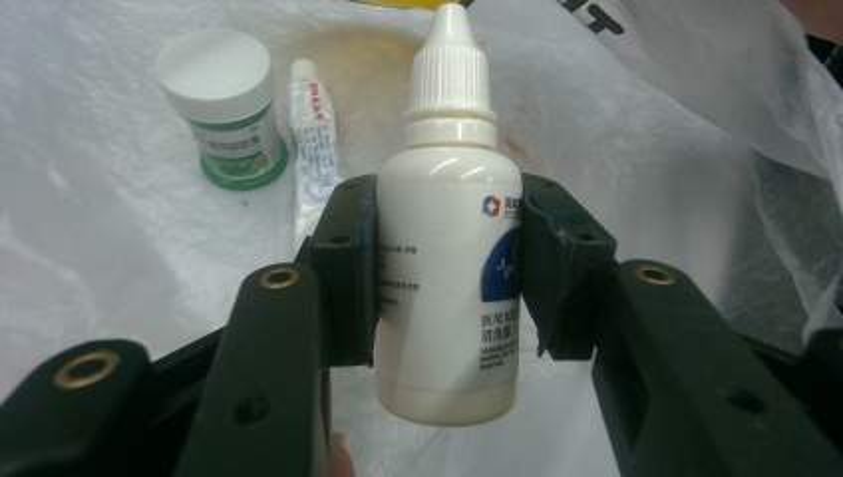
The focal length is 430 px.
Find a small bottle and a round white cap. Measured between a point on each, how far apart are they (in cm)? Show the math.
Small bottle: at (448, 183), depth ≈ 7.5 cm
Round white cap: at (211, 64), depth ≈ 16.1 cm
Offset in the image plane ≈ 10.0 cm
Depth offset = 16.1 − 7.5 = 8.6 cm
Total distance = √(offset in the image plane² + depth offset²) = √(10.0² + 8.6²) = 13.2 cm
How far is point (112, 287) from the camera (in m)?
0.166
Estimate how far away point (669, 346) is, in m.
0.049
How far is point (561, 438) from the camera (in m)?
0.162
